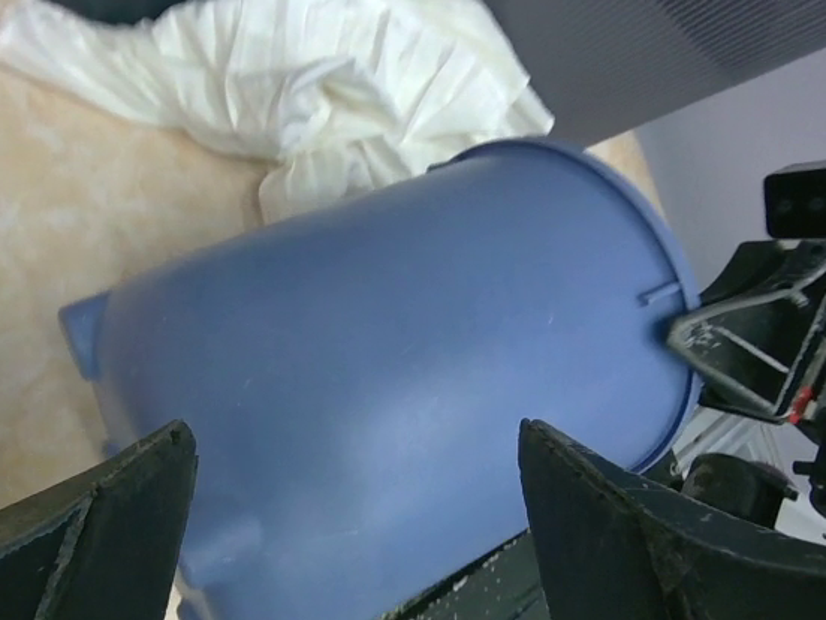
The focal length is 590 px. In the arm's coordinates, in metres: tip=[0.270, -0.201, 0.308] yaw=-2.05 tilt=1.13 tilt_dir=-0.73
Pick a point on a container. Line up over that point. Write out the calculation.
Container: at (355, 355)
Going straight down, the gripper lands at: (260, 449)
Offset right in the picture ≈ 0.036 m
Offset up in the picture ≈ 0.038 m
Picture right, in the arm's axes = (cos(yaw), sin(yaw)) = (cos(-2.05), sin(-2.05)) = (-0.461, -0.887)
Picture up, in the arm's axes = (-sin(yaw), cos(yaw)) = (0.887, -0.461)
Move = offset right × picture right + offset up × picture up = 0.036 × (-0.461, -0.887) + 0.038 × (0.887, -0.461) = (0.017, -0.049) m
Target = tip + move = (0.270, -0.201) + (0.017, -0.049) = (0.287, -0.250) m
Distance to move = √(0.017² + (-0.049)²) = 0.052 m
Already lined up (within 0.02 m)? 0.052 ≥ 0.02, so no
